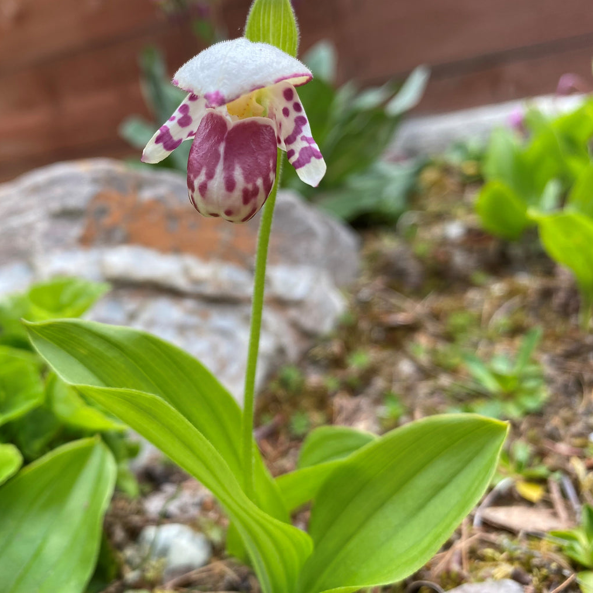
- depth order the gray rock at 140,260 vs the green leaf with parallel veins at 152,378 - farther: The gray rock
